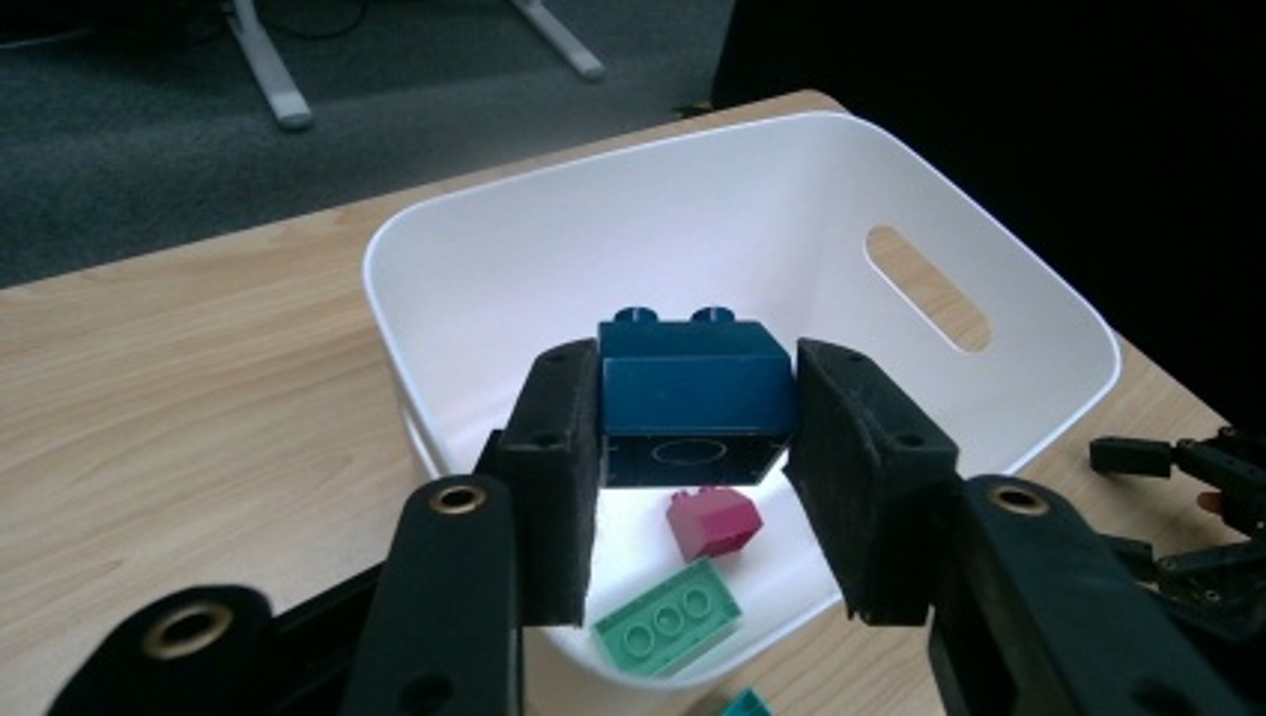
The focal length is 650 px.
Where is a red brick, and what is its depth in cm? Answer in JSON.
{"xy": [715, 523], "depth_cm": 29.9}
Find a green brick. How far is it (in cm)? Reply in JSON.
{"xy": [670, 619], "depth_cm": 29.1}
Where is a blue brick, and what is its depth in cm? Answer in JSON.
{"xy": [694, 392], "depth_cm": 10.0}
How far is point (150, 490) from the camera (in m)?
0.29
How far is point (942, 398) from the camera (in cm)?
33.8
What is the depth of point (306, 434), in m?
0.32
